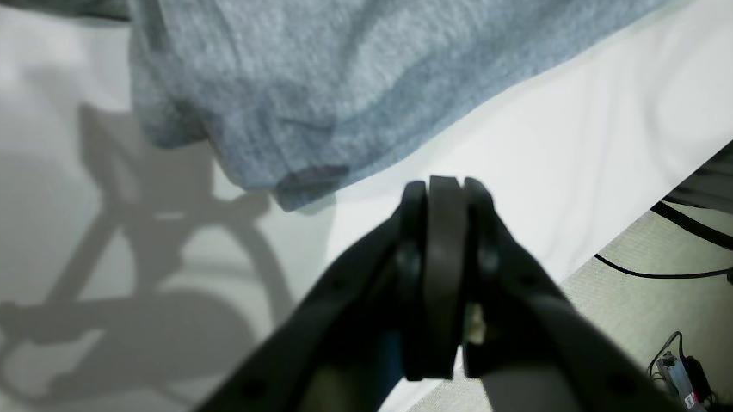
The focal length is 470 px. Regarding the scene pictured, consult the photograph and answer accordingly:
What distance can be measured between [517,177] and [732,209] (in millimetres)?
312

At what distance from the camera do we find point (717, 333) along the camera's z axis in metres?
1.94

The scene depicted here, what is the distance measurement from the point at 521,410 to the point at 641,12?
23.7 cm

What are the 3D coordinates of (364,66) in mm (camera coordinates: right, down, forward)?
(0, -51, 178)

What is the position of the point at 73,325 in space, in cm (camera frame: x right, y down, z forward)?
(-12.4, 5.2, 21.8)

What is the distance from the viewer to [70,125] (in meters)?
0.20

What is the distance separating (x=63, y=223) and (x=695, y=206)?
20.88 inches

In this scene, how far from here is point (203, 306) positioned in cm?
22.7

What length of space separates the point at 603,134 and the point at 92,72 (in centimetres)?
25.4

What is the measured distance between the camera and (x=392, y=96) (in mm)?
187

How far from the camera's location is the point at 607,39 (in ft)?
0.82

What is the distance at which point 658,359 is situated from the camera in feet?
6.21

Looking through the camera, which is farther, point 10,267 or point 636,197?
point 636,197

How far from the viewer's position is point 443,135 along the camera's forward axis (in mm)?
237

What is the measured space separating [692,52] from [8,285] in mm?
376

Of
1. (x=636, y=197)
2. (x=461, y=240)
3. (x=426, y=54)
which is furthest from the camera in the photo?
(x=636, y=197)

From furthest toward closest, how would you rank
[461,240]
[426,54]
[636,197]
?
1. [636,197]
2. [426,54]
3. [461,240]

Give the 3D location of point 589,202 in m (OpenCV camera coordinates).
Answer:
(0.140, -0.003, 0.278)

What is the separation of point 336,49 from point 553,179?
15.7cm

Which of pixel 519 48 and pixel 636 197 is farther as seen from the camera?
pixel 636 197

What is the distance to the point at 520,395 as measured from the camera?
0.08 metres

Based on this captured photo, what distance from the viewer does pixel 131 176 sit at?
8.08 inches

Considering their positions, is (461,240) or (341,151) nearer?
(461,240)
